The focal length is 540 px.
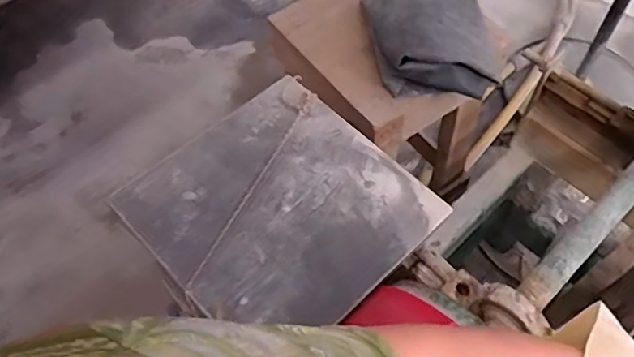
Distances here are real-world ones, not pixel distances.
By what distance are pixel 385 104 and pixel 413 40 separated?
10.0 cm

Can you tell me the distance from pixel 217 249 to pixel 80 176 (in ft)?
2.563

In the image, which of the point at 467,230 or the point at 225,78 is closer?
the point at 467,230

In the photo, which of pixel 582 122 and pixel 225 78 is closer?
pixel 582 122

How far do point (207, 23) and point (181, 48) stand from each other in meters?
0.089

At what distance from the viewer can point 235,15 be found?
52.39 inches

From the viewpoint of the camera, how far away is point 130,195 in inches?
26.39

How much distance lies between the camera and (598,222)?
0.705 meters

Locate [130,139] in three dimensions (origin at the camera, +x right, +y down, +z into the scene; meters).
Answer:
(-0.449, -0.094, 1.306)

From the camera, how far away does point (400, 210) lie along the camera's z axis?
66.2cm

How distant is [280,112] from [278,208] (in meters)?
0.131

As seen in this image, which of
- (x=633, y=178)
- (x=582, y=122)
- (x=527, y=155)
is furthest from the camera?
(x=527, y=155)

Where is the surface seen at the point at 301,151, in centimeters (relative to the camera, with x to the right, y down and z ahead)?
(-2.0, -3.5, 69.4)

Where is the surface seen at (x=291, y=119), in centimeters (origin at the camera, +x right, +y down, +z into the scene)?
(-3.3, -7.6, 70.7)

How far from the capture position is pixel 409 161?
1304mm

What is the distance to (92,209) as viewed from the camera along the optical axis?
131.1 cm

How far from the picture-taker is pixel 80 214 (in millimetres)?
1307

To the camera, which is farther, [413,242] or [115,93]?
[115,93]

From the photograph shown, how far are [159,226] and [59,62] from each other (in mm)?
917

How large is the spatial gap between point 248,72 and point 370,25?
0.588 metres

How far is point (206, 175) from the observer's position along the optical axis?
0.670 m

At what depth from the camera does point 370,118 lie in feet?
2.504

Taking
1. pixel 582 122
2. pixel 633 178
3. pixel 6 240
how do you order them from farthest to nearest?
pixel 6 240 → pixel 582 122 → pixel 633 178
